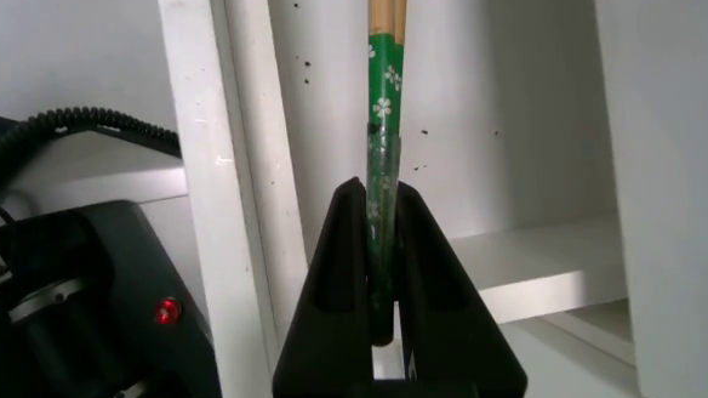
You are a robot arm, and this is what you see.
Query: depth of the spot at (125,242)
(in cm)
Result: The spot at (125,242) sits about 41.6 centimetres away.
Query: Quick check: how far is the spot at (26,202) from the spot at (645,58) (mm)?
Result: Close to 515 millimetres.
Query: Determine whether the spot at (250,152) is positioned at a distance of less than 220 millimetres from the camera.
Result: yes
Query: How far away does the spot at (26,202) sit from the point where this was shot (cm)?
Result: 39.9 centimetres from the camera.
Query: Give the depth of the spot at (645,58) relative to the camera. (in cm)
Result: Roughly 12.8 centimetres.
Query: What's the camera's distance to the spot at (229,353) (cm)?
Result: Roughly 13.6 centimetres.
